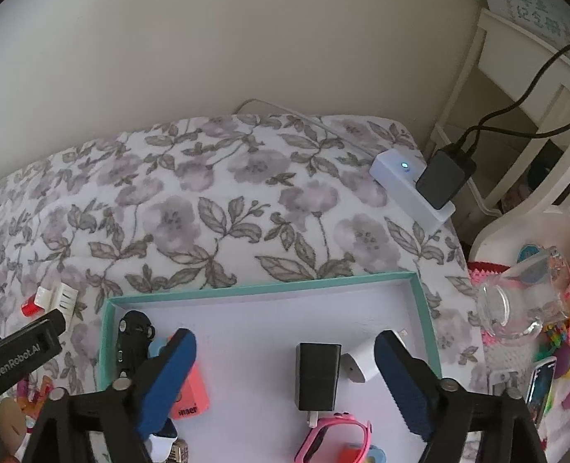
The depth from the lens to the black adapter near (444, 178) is 22.7 centimeters.
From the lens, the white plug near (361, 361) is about 15.9 centimeters away.
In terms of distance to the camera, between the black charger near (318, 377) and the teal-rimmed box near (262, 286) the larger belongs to the teal-rimmed box.
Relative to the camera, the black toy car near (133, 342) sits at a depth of 17.2 centimeters.
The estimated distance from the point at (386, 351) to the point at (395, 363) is 0.9 centimeters.
